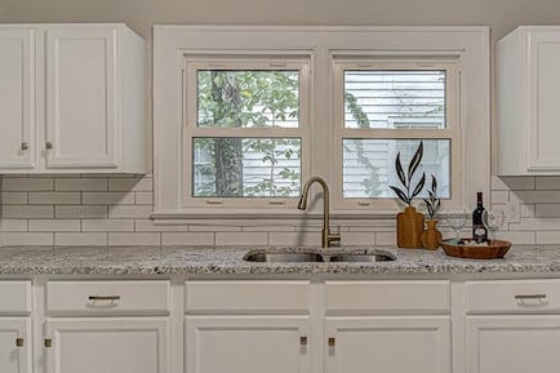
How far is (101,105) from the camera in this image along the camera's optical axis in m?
2.66

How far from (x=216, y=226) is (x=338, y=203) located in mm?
702

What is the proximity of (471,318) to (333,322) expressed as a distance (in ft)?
1.97

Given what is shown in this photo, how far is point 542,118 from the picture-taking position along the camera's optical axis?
8.33ft

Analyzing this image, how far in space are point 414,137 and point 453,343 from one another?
119 cm

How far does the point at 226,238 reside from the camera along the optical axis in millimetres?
2970

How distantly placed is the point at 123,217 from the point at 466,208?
1929mm

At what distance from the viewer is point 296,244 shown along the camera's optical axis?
115 inches

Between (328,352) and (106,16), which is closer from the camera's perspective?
(328,352)

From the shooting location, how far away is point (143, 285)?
232 centimetres

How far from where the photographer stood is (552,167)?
253cm

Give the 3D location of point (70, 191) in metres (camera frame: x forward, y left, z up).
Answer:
(3.03, 1.17, -0.03)

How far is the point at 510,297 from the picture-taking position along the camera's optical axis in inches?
86.8

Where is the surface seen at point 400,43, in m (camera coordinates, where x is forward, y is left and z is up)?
(2.87, -0.67, 0.80)

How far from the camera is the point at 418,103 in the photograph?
9.65 feet

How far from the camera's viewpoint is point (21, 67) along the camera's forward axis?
2692 millimetres

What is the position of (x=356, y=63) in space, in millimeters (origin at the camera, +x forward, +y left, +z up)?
(2934, -436, 693)

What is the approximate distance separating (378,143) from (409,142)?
7.0 inches

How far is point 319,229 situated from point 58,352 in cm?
140

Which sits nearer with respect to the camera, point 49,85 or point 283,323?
point 283,323
